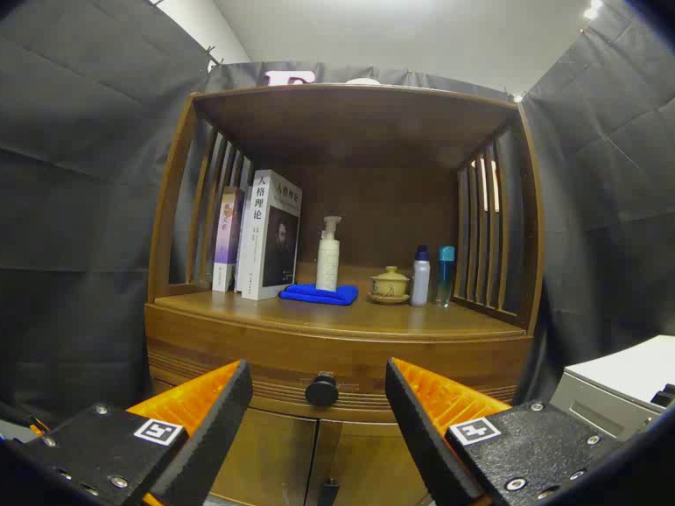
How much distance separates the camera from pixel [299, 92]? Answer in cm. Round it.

Its depth is about 38 cm.

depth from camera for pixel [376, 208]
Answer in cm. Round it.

70 cm.

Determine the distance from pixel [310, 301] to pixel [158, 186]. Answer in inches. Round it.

Estimated: 35 in.

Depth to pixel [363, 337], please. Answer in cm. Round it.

I'd estimate 33 cm.

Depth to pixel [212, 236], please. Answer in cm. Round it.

About 53 cm.

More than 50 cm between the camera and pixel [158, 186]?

yes

